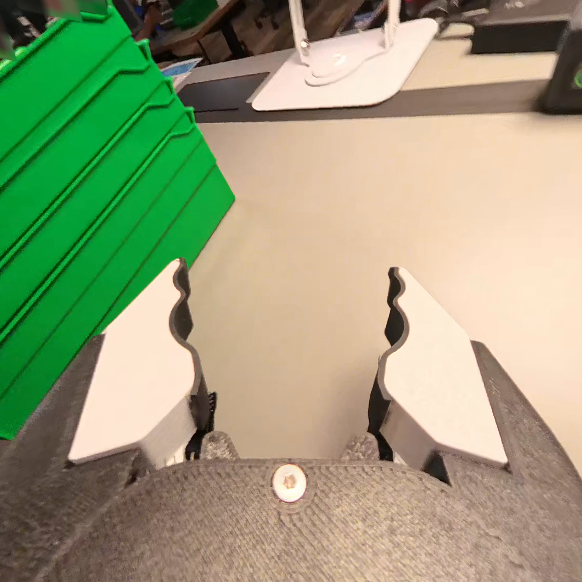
<question>Quick one: depth of the spot at (505, 128) in cm? Roughly is fine. Number only.</question>
<answer>24</answer>
<question>Quick one: depth of the spot at (201, 319) in cm? Roughly is fine. Number only.</question>
<answer>27</answer>
<question>Quick one: depth of the spot at (130, 100) in cm? Roughly is fine. Number only.</question>
<answer>21</answer>
<question>Quick one: depth of the spot at (135, 100) in cm? Roughly is fine. Number only.</question>
<answer>22</answer>
